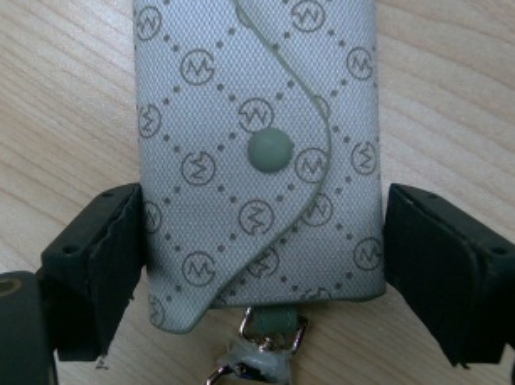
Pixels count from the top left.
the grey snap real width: 0.010 m
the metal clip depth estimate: 0.103 m
